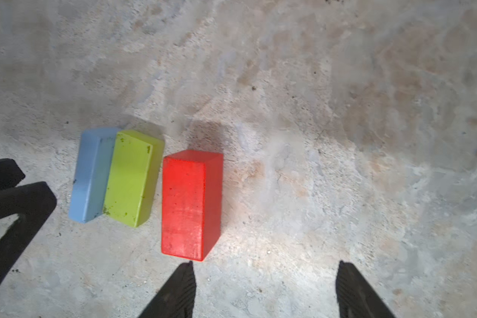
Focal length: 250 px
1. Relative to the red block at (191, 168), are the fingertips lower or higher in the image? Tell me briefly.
The fingertips are lower in the image.
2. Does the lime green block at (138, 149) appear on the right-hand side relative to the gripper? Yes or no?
No
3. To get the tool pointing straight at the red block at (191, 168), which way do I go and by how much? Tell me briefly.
Move 4.3 cm left and 0.1 cm up to align with the red block at (191, 168).
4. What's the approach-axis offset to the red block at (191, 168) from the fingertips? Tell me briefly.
Approx. 6.7 cm.
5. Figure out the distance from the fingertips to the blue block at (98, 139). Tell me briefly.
Around 14.0 cm, I'd say.
